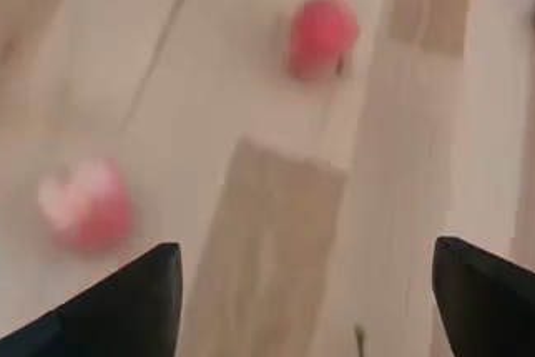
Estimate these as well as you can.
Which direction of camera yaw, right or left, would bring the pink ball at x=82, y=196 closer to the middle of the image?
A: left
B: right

A: left

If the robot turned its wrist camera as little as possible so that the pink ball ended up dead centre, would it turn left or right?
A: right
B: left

B: left

